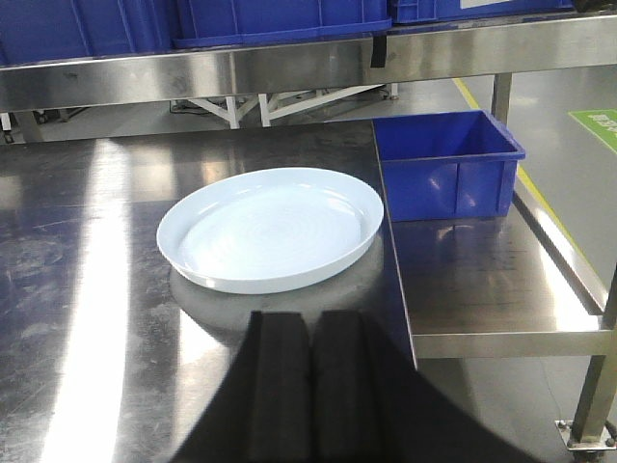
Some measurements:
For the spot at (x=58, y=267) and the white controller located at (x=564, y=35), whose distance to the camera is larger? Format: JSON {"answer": null}
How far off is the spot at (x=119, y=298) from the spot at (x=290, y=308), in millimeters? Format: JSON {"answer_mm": 125}
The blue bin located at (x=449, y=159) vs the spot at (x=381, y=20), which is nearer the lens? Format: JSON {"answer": "spot at (x=381, y=20)"}
